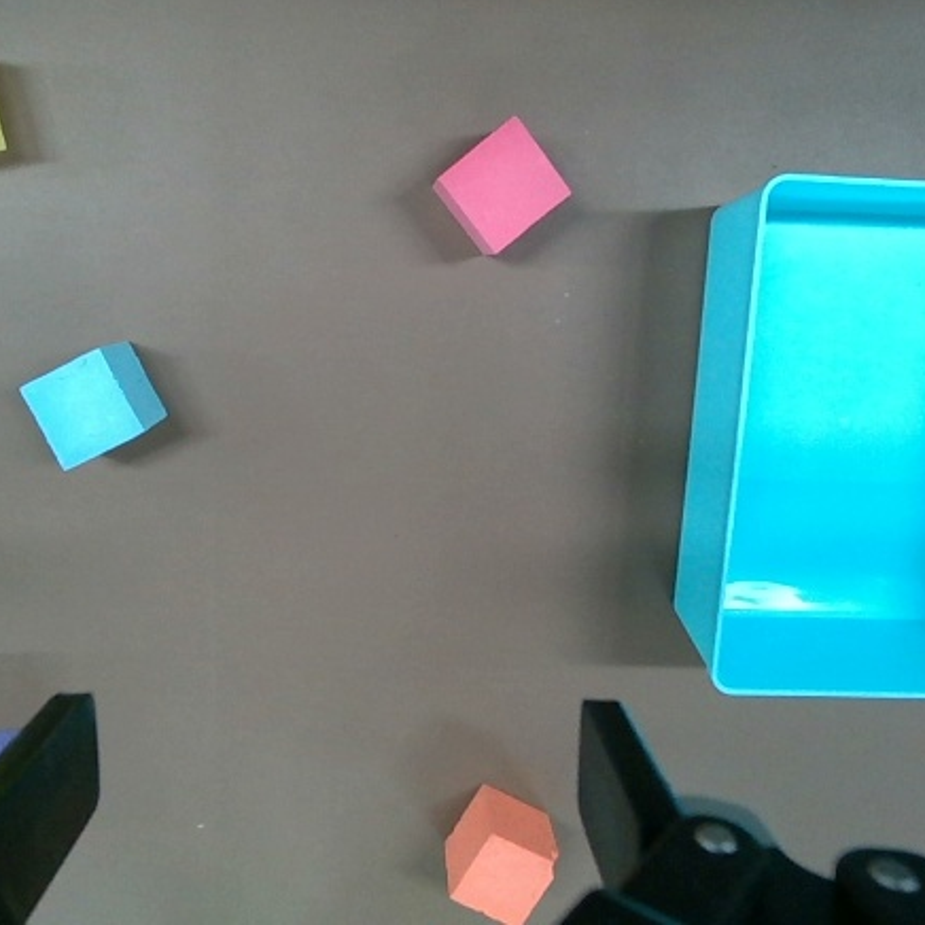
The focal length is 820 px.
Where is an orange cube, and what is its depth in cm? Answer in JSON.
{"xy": [501, 845], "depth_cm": 58.0}
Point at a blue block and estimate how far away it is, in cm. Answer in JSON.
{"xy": [94, 404], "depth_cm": 52.2}
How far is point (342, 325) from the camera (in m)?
0.572
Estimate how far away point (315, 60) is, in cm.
54.0
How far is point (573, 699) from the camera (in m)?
0.626
